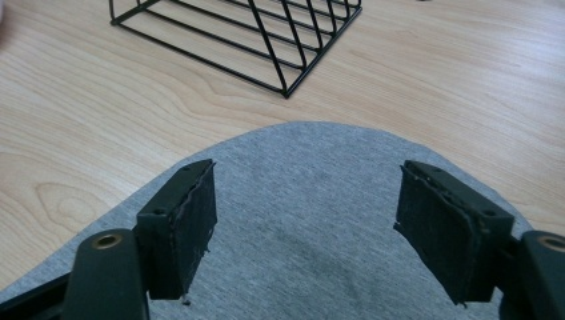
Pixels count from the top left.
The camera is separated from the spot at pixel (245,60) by 246 millimeters.
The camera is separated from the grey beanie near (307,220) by 160 millimeters.
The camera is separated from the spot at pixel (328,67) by 245 millimeters.
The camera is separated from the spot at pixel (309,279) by 142 millimeters.
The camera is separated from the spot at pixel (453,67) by 252 millimeters.
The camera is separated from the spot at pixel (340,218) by 162 millimeters.
